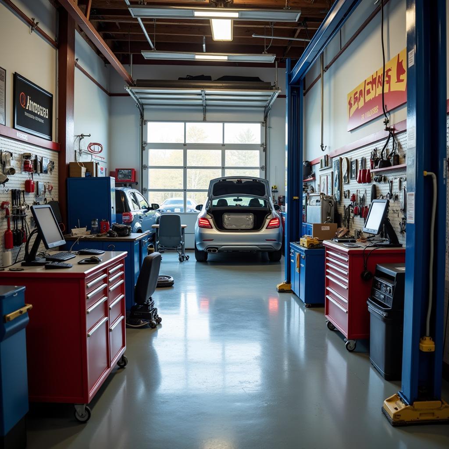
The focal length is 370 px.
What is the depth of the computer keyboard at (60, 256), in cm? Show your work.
Endpoints: (44, 256), (75, 256)
True span ≈ 21.3 cm
Span in the image = 75 − 44 = 31 px
Distance = focal length × true span ÷ span in the image = 370 × 21.3 ÷ 31 = 254.2 cm
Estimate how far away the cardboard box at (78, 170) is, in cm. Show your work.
Endpoints: (68, 169), (86, 169)
True span ≈ 22.7 cm
Span in the image = 86 − 68 = 18 px
Distance = focal length × true span ÷ span in the image = 370 × 22.7 ÷ 18 = 466.6 cm
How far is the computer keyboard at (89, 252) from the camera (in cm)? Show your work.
Endpoints: (77, 251), (104, 252)
True span ≈ 21.0 cm
Span in the image = √((104 − 77)² + (252 − 251)²) = 27 px
Distance = focal length × true span ÷ span in the image = 370 × 21.0 ÷ 27 = 287.8 cm
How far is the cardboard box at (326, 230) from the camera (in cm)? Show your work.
Endpoints: (312, 231), (337, 231)
True span ≈ 31.2 cm
Span in the image = 337 − 312 = 25 px
Distance = focal length × true span ÷ span in the image = 370 × 31.2 ÷ 25 = 461.8 cm
